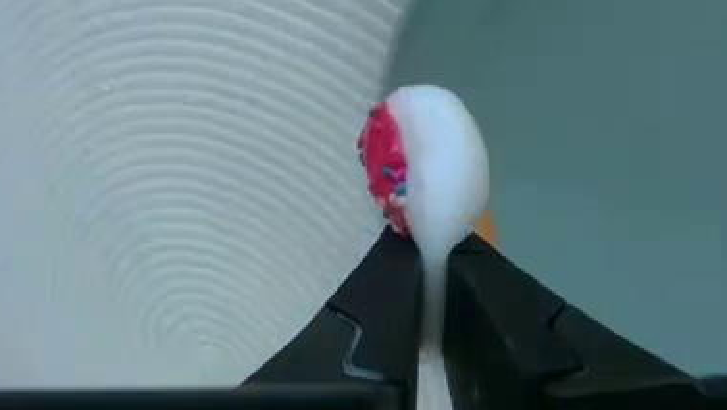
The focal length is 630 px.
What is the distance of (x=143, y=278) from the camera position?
0.251 m

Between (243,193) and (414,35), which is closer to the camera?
(414,35)

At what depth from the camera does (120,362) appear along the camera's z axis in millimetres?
277

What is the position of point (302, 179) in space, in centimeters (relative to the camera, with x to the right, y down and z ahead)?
(-1.9, -0.8, 20.1)

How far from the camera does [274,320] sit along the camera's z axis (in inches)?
9.02

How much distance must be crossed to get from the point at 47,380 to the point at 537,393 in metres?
0.303

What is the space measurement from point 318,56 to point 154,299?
0.126m

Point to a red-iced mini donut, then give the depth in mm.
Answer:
(383,156), 100 mm

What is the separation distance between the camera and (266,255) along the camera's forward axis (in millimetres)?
219

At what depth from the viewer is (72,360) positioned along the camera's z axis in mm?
291

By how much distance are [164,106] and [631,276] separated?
15.7 cm

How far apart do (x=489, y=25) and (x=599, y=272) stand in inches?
2.83

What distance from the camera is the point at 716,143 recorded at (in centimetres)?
14.5

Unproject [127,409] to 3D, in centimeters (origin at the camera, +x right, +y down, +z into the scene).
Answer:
(-1.3, 1.1, 3.5)

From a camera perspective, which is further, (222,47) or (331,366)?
(222,47)

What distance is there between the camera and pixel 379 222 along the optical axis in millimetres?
195

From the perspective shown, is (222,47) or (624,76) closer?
(624,76)

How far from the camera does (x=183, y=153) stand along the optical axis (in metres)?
0.218
